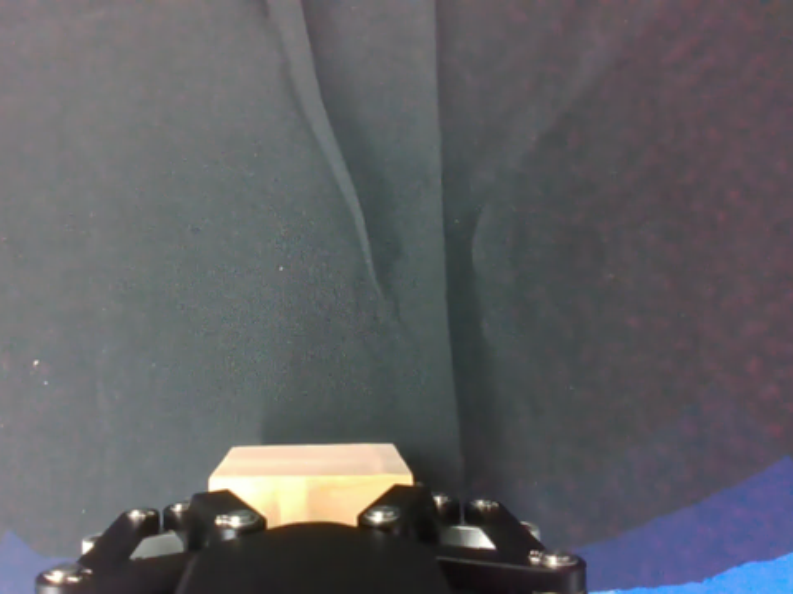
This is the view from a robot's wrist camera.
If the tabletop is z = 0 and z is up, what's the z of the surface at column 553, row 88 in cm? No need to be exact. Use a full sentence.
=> The surface at column 553, row 88 is 0 centimetres above the tabletop.
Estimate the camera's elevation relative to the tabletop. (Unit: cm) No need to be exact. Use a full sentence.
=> The lens's height over the tabletop is 30 centimetres.
